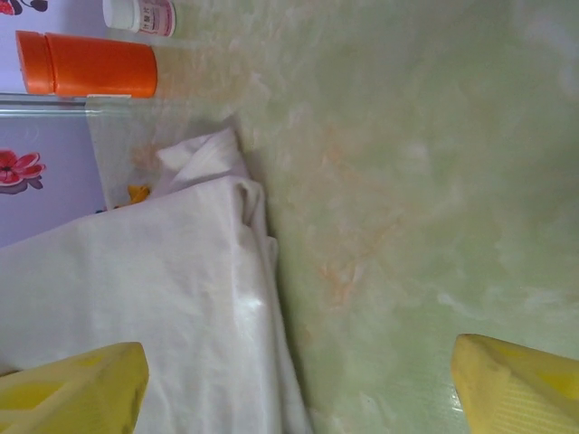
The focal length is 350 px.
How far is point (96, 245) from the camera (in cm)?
24.7
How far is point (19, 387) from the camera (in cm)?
7.1
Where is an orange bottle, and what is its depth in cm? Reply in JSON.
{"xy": [90, 65], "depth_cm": 31.4}
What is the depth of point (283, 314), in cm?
24.6
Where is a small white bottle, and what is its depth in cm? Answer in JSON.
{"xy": [140, 15], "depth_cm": 28.1}
